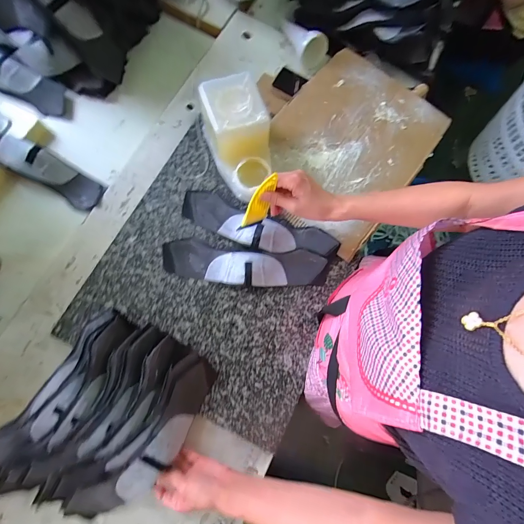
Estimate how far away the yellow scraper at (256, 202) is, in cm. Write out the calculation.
Edge pixels: (272, 173), (251, 225)
Real size ≈ 9.5 cm
Size in the image = √((272 - 251)² + (225 - 173)²) = 56 px
Focal length ≈ 300 px
Distance = focal length × real size / size in the image = 300 × 9.5 / 56 = 50.9 cm
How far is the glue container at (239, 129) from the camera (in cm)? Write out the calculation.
Edge pixels: (217, 78), (246, 202)
Real size ≈ 25.2 cm
Size in the image = √((246 - 217)² + (202 - 78)²) = 127 px
Distance = focal length × real size / size in the image = 300 × 25.2 / 127 = 59.5 cm
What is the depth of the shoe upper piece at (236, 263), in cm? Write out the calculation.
Edge pixels: (162, 255), (327, 274)
Real size ≈ 32.1 cm
Size in the image = √((327 - 162)² + (274 - 255)²) = 166 px
Distance = focal length × real size / size in the image = 300 × 32.1 / 166 = 58.0 cm
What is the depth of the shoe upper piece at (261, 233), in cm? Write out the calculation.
Edge pixels: (183, 201), (336, 253)
Real size ≈ 32.3 cm
Size in the image = √((336 - 183)² + (253 - 201)²) = 162 px
Distance = focal length × real size / size in the image = 300 × 32.3 / 162 = 59.8 cm
